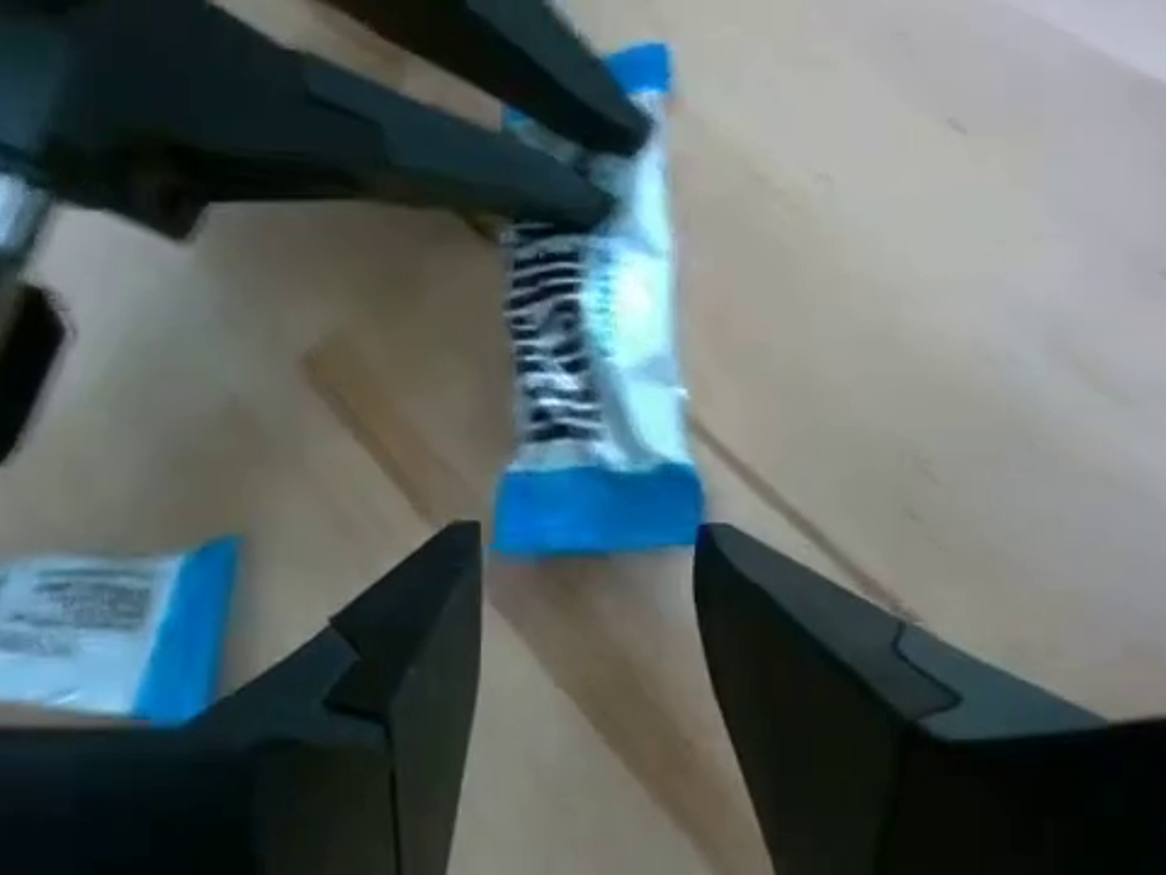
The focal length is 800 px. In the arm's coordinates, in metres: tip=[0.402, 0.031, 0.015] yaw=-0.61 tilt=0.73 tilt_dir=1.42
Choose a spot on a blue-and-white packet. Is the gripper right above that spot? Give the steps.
Blue-and-white packet: at (601, 482)
Spot straight below the gripper: (645, 578)
Error right in the image ≈ -0.005 m
Error up in the image ≈ 0.015 m
Image right, in the arm's axes = (cos(yaw), sin(yaw)) = (cos(-0.61), sin(-0.61)) = (0.820, -0.573)
Image up, in the arm's axes = (-sin(yaw), cos(yaw)) = (0.573, 0.820)
Move = error right × image right + error up × image up = -0.005 × (0.820, -0.573) + 0.015 × (0.573, 0.820) = (0.004, 0.015) m
New position = tip + move = (0.402, 0.031) + (0.004, 0.015) = (0.406, 0.046) m
Distance to move = √(0.004² + 0.015²) = 0.016 m
Lined up (within 0.02 m)? 0.016 < 0.02, so yes
